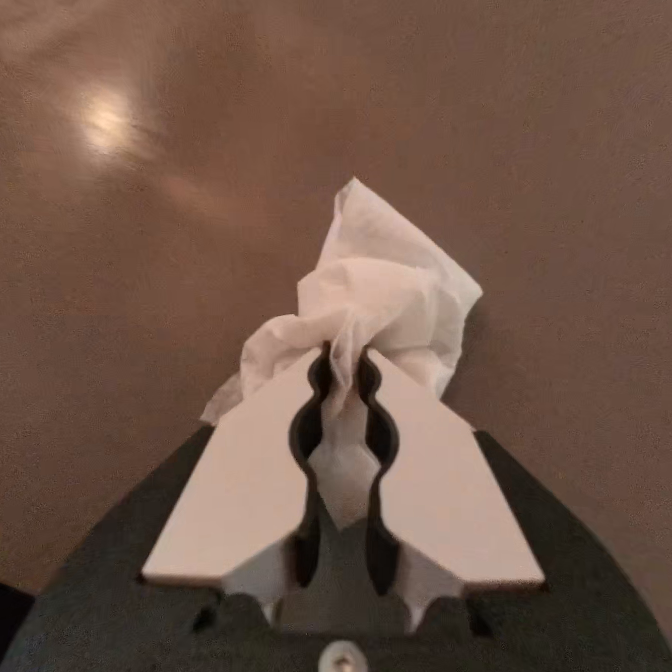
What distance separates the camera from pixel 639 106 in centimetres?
17.6

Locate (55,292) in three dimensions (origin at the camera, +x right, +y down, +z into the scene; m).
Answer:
(-0.105, -0.013, 0.159)

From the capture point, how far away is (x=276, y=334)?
139 millimetres

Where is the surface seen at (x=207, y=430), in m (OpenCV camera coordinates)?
(-0.030, 0.024, 0.092)

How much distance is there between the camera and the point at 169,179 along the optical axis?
0.545ft

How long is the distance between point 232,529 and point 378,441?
0.046 meters

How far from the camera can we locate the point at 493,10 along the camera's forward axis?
0.590 ft

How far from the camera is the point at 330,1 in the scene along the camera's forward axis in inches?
7.01

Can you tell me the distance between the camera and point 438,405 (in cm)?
10.0

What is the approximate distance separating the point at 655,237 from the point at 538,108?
7.0cm

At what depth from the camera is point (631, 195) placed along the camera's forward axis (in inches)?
6.73

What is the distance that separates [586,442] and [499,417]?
0.037m

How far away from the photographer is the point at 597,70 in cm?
17.8

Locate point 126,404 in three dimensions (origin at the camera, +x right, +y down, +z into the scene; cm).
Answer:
(-8.0, 2.9, 15.4)

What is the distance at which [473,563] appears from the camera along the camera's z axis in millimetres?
61
